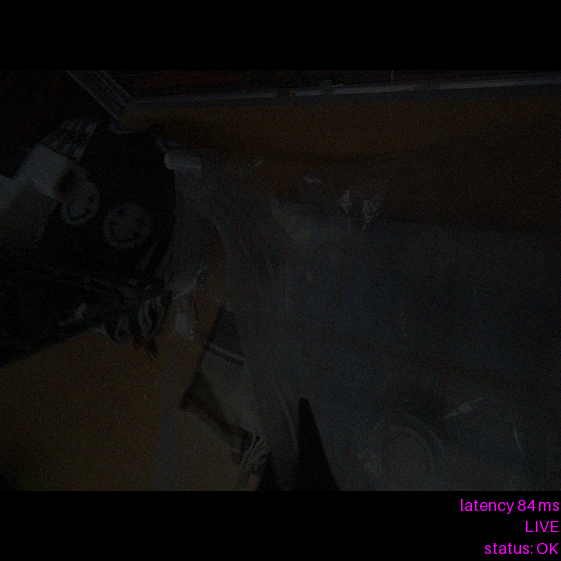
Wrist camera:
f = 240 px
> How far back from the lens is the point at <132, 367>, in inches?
approximately 14.7in
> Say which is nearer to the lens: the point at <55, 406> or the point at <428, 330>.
the point at <428, 330>
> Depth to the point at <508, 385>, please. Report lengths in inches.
approximately 7.1in
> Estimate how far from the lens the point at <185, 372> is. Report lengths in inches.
approximately 13.3in
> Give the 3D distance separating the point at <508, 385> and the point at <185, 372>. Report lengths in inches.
approximately 13.9in
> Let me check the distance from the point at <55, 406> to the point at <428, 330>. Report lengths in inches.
approximately 22.5in
